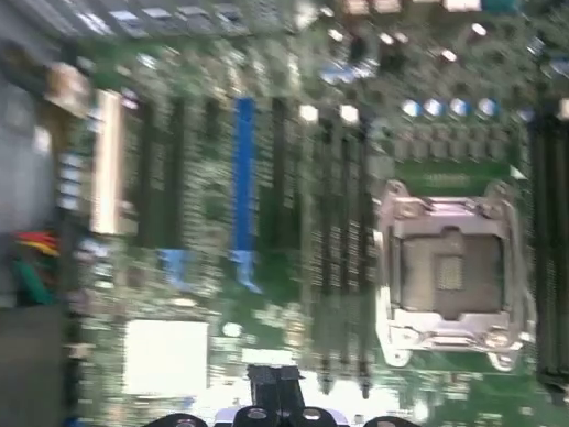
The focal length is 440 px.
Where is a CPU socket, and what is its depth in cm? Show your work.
Pixel: (453, 288)
Edges: (455, 197), (455, 350)
Span in pixels = 350 - 197 = 153 px
True span: about 8.3 cm
Distance from the camera = focal length * true span / span in pixels = 440 * 8.3 / 153 = 23.9 cm
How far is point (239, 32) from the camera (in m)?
0.264
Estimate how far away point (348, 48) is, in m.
0.257
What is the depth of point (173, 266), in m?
0.261
